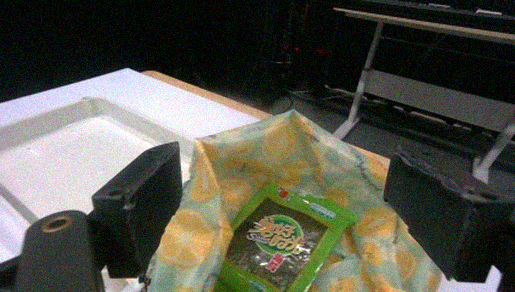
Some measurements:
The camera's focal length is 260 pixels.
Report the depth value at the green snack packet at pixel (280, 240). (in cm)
27.2 cm
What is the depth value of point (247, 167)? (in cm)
32.2 cm
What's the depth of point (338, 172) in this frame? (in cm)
27.7 cm
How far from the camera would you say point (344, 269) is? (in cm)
25.4 cm
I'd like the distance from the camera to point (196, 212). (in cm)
21.5 cm
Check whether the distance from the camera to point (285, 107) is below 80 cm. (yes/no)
No
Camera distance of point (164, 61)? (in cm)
152.0 cm
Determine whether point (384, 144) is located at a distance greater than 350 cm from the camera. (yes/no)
No
